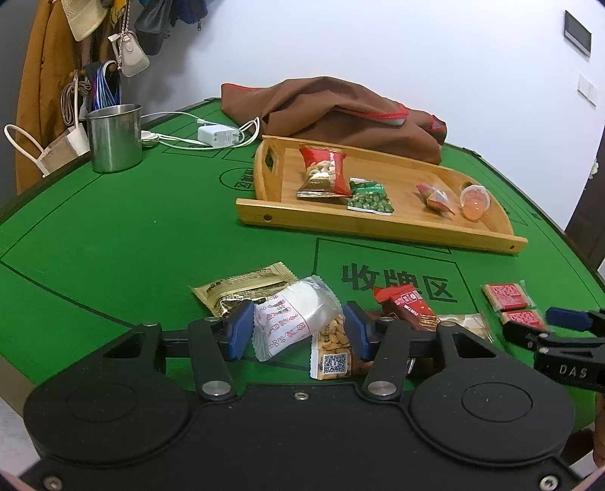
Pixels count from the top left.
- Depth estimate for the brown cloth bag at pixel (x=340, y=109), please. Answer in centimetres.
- I'd say 45 cm.
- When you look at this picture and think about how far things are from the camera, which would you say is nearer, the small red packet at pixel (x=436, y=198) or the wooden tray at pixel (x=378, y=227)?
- Going with the wooden tray.
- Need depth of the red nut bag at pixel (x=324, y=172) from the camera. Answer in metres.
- It's 0.31 m away.
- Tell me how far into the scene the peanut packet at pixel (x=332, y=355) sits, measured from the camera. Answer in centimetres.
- Around 16 cm.
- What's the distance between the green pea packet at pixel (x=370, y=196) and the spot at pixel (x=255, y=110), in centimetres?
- Roughly 38 cm in a straight line.
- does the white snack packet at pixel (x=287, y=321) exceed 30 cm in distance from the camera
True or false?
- false
